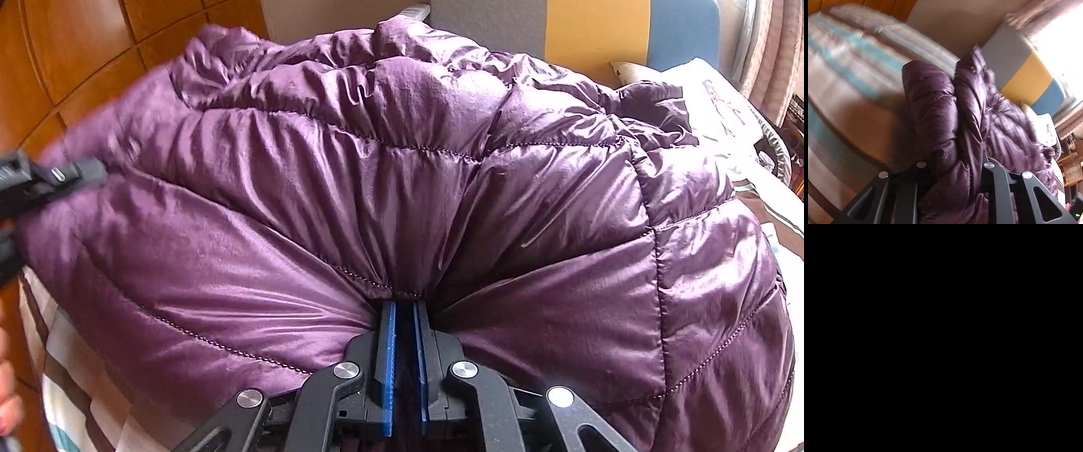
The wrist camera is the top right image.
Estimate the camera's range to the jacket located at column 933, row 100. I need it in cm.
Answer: That's 10.2 cm.
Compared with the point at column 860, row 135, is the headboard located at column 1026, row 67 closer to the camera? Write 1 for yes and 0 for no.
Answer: 0
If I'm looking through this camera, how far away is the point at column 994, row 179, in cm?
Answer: The point at column 994, row 179 sits about 6.6 cm away.
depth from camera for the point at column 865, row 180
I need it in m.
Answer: 0.103 m or so.
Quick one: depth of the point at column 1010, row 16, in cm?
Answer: Approximately 79.5 cm.
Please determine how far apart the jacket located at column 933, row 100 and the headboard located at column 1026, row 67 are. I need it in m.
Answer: Best guess: 1.122 m.
